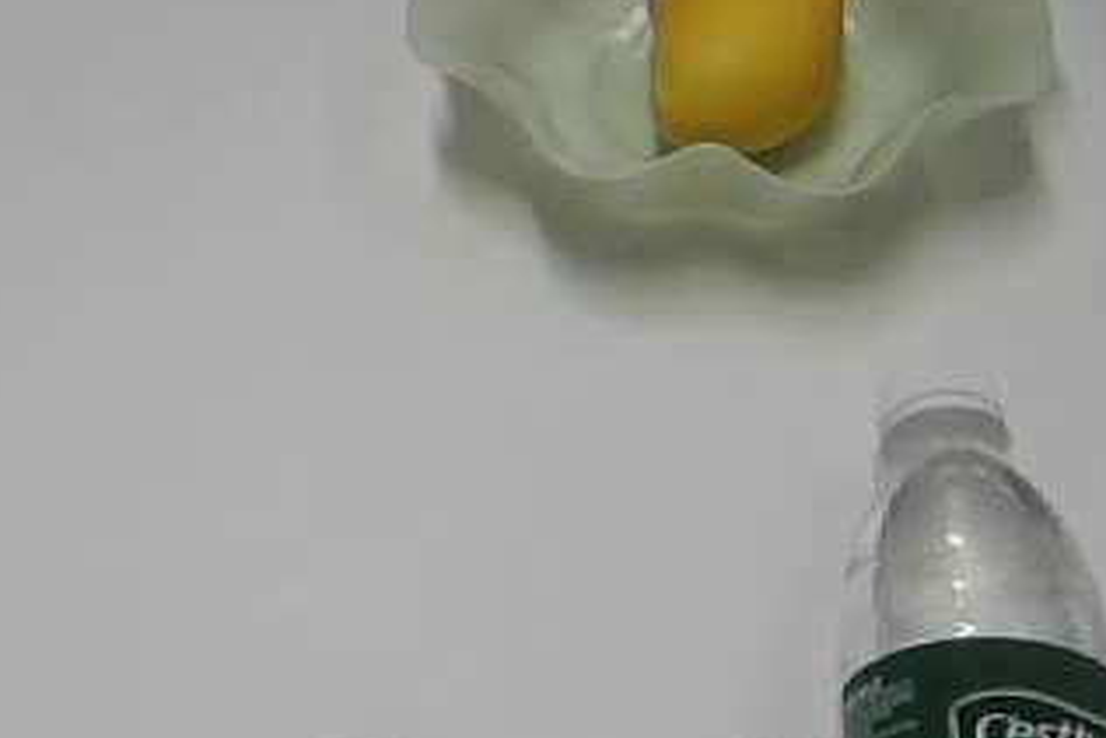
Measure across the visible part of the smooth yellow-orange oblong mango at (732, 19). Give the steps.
Physical size ≈ 5.8 cm
Opposite edges: (656, 19), (841, 19)
Size in pixels = 841 − 656 = 185 px
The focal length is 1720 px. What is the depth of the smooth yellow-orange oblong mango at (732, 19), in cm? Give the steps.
Depth = focal length × physical size / size in pixels = 1720 × 5.8 / 185 = 53.9 cm
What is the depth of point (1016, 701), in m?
0.352
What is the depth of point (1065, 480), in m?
0.463
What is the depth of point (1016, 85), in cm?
50.7
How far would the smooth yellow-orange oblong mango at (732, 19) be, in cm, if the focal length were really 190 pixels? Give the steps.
Depth = focal length × physical size / size in pixels = 190 × 5.8 / 185 = 6.0 cm
